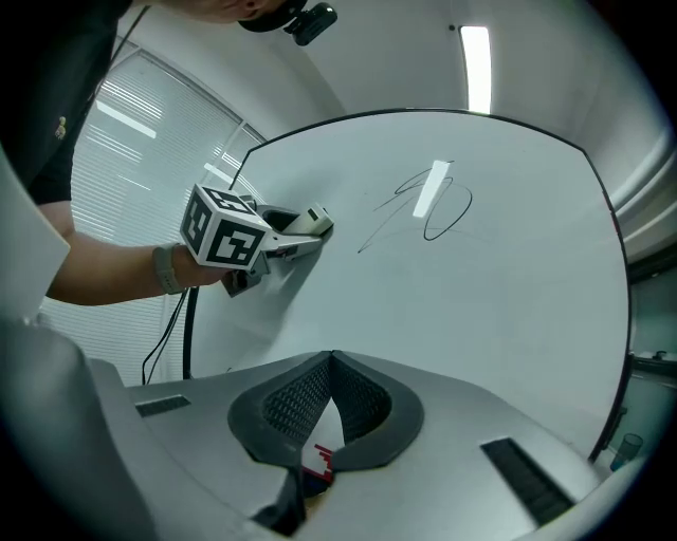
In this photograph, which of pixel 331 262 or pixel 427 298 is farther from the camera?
pixel 331 262

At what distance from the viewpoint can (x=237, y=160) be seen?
105.8 centimetres

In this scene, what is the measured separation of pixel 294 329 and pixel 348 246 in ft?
0.565

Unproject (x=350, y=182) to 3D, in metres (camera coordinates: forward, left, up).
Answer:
(0.296, -0.026, 0.173)

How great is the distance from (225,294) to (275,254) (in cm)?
25.8

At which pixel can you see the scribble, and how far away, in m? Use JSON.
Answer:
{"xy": [426, 235], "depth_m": 0.224}

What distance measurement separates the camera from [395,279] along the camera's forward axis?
0.745 ft

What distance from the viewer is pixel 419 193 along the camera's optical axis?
241mm

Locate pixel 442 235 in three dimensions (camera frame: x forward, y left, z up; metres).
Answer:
(0.215, -0.160, 0.051)

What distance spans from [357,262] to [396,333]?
0.402ft

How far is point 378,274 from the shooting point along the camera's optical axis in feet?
0.780

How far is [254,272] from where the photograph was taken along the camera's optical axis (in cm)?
21.5

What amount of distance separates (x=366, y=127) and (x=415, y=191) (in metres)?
0.244

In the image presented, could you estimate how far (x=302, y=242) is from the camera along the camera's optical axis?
9.63 inches

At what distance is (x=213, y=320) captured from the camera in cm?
36.5

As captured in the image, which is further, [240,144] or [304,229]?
[240,144]

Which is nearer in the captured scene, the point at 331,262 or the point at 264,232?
the point at 264,232

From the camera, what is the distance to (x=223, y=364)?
0.319 m
